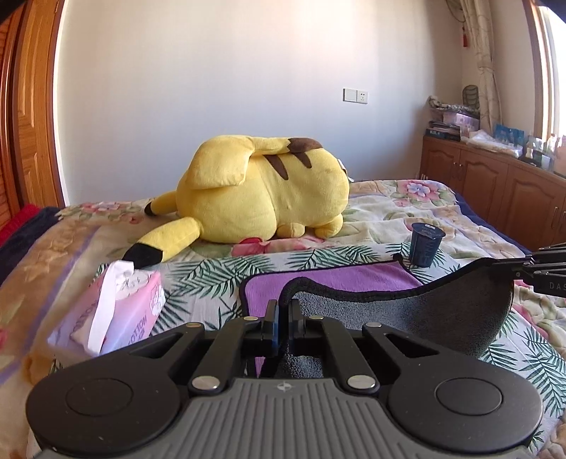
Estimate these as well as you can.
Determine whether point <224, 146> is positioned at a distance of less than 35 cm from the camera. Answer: No
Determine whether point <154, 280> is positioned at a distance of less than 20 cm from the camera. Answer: No
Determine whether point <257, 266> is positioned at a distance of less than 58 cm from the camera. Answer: Yes
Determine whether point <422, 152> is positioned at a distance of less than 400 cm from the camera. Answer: Yes
